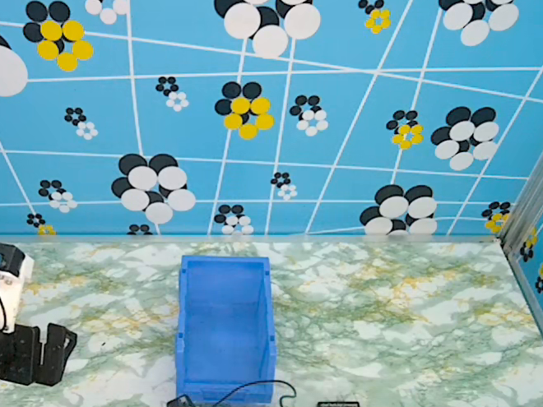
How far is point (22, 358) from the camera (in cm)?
65.0
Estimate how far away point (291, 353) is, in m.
1.050
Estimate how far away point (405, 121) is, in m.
1.063
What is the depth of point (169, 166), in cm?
114.5
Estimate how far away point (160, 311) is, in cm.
111.0
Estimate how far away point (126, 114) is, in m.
1.059
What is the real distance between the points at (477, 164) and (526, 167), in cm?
9.2
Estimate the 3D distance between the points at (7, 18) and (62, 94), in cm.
14.6
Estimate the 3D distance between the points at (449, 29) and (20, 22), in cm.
65.8
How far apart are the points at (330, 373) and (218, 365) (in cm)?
19.0
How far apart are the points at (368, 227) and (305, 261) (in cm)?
16.7
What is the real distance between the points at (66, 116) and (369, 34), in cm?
51.7
